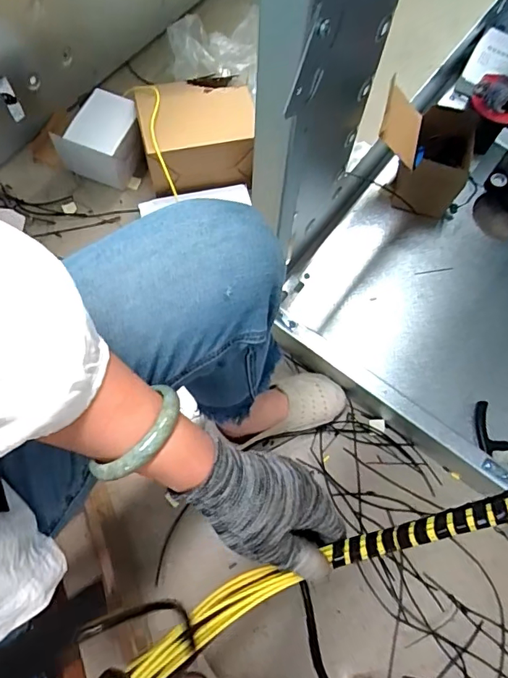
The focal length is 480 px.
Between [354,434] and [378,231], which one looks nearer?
[354,434]

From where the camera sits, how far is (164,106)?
0.846m

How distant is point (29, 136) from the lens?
0.959 metres

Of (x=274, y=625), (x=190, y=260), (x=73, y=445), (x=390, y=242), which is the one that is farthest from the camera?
(x=390, y=242)

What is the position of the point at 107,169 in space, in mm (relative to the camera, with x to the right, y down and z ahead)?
(-264, -305, 872)

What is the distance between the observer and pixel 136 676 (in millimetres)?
321

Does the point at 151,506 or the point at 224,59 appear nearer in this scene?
the point at 151,506

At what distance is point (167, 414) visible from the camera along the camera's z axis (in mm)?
311

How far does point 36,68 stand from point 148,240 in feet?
2.362

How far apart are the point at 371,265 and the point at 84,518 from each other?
62.7cm

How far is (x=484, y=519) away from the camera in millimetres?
314

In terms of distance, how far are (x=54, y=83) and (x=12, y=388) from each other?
2.729 feet

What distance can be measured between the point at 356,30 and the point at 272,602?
2.366 feet

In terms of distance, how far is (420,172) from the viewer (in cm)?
80.6

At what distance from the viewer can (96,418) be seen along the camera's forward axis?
11.25 inches

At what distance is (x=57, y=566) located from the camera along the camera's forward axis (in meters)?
0.364

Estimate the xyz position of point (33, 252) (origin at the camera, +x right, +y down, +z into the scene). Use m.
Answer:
(-0.125, -0.049, 0.274)

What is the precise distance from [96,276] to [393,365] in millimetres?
566

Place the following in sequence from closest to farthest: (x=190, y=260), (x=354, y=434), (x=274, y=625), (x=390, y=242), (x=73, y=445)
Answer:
(x=73, y=445)
(x=190, y=260)
(x=274, y=625)
(x=354, y=434)
(x=390, y=242)

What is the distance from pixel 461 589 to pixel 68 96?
1.073 m

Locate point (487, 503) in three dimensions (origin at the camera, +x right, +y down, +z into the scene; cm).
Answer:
(14.9, 10.5, 31.0)

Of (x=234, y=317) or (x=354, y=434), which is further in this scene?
(x=354, y=434)

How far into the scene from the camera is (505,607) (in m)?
0.691
